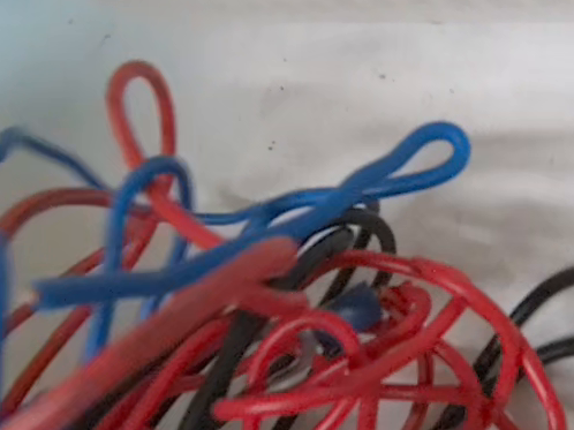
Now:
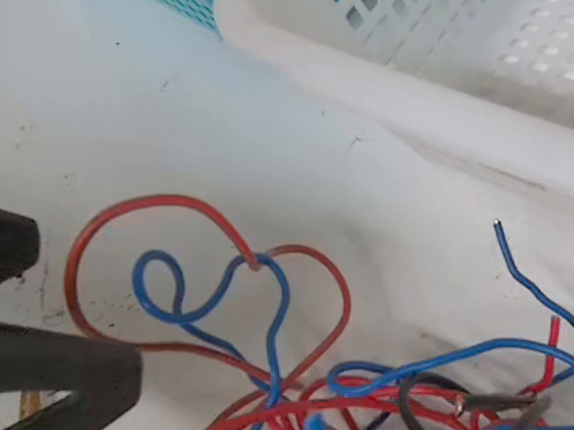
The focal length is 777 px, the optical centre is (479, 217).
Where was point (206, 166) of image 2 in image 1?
out of view
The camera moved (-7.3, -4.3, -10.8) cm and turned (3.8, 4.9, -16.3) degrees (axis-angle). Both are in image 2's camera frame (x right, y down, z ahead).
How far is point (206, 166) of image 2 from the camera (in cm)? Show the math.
Same point in image 1: out of view, so can't triangulate
Depth by eye ≈ 38.4 cm
